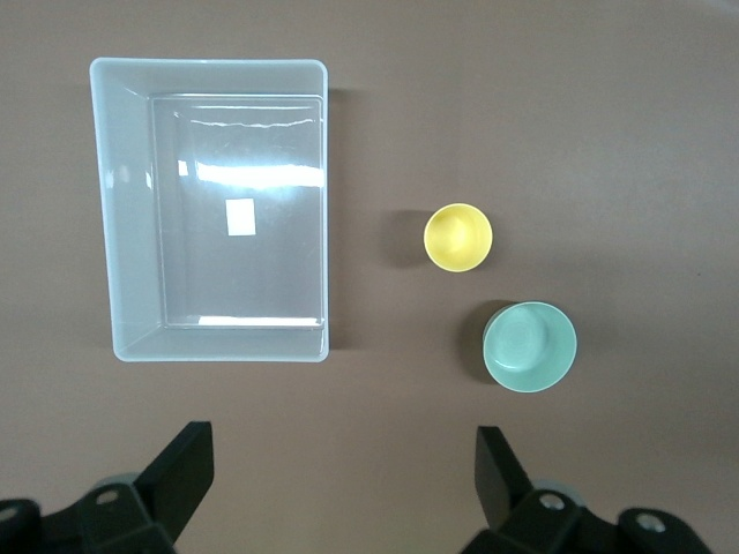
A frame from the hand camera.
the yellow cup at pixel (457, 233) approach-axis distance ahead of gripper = 423 mm
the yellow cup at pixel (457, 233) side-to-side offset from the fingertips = 119 mm to the right
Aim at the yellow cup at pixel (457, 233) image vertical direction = Up
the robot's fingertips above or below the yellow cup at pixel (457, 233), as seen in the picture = Below
